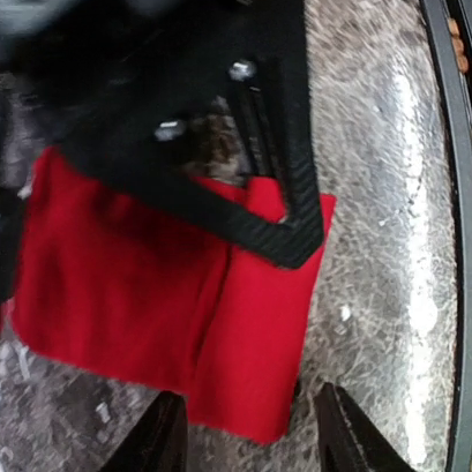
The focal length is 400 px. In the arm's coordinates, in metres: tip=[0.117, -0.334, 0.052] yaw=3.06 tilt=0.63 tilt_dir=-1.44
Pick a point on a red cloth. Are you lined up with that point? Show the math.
Red cloth: at (133, 296)
Where the gripper would land if lowered straight down: (266, 372)
Gap right in the image: about -0.050 m
Gap up in the image: about 0.025 m
Image right, in the arm's axes = (cos(yaw), sin(yaw)) = (cos(3.06), sin(3.06)) = (-0.997, 0.082)
Image up, in the arm's axes = (-sin(yaw), cos(yaw)) = (-0.082, -0.997)
Move = gap right * image right + gap up * image up = -0.050 * (-0.997, 0.082) + 0.025 * (-0.082, -0.997) = (0.048, -0.029) m
New position = tip + move = (0.117, -0.334) + (0.048, -0.029) = (0.165, -0.363) m
Length of the move = sqrt(0.048^2 + (-0.029)^2) = 0.056 m
Lined up (within 0.02 m)? 0.056 >= 0.02, so no
